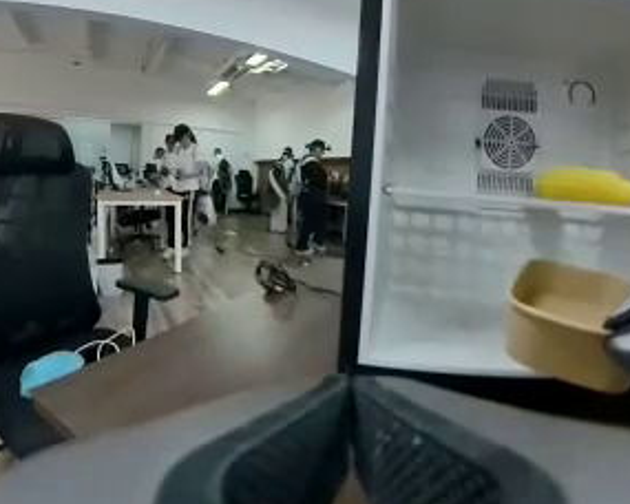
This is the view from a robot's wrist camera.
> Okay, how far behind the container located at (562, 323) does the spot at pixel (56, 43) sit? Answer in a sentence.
The camera's distance to the spot at pixel (56, 43) is greater than its distance to the container located at (562, 323) by 308.2 cm.
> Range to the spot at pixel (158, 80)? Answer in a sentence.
The distance from the camera to the spot at pixel (158, 80) is 431.6 cm.
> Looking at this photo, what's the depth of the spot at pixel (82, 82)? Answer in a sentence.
The camera sees the spot at pixel (82, 82) at a depth of 366.6 cm.
